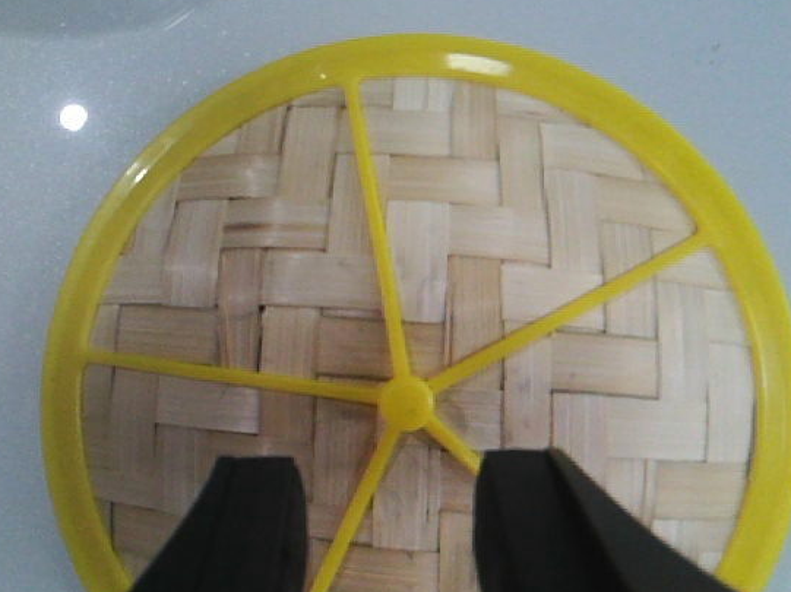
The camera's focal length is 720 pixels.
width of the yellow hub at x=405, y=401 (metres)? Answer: 0.014
